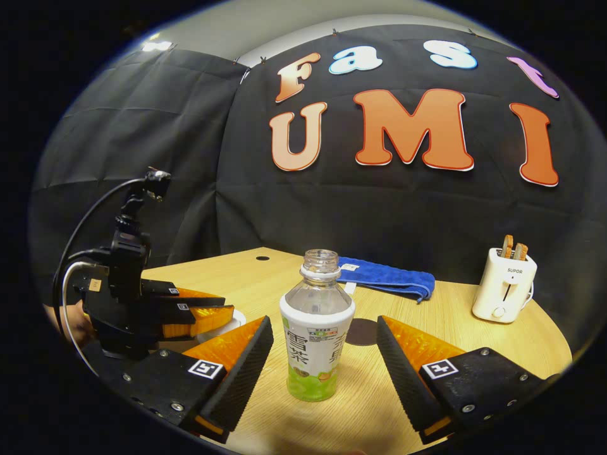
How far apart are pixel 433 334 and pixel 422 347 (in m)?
0.28

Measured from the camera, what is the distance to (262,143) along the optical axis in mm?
798

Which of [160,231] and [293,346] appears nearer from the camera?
[293,346]

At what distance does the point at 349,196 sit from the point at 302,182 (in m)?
0.19

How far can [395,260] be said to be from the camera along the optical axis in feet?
1.83

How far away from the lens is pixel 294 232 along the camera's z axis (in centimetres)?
76.8

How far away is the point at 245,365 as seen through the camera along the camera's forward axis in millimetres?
81

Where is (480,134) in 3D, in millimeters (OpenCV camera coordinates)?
(450, -288, 324)

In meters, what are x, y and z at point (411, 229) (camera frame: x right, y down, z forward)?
(0.303, 0.006, 0.514)

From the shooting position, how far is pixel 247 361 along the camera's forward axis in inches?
3.37

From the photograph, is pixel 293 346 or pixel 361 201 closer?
pixel 293 346

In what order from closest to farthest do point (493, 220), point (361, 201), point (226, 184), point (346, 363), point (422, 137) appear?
point (346, 363)
point (493, 220)
point (422, 137)
point (361, 201)
point (226, 184)

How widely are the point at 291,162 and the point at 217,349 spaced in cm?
72.4

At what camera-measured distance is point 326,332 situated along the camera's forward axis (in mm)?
122

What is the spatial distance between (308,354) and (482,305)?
39.0 cm

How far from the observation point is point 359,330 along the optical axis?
1.014 feet

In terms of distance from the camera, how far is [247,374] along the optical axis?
8.0 centimetres

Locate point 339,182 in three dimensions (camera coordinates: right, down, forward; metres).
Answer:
(0.111, -0.163, 0.622)

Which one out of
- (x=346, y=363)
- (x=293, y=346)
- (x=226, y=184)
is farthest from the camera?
(x=226, y=184)

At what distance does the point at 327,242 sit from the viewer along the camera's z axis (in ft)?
2.26

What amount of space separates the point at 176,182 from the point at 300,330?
1.08 metres

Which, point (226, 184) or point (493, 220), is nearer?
point (493, 220)

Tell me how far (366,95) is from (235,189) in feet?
2.24
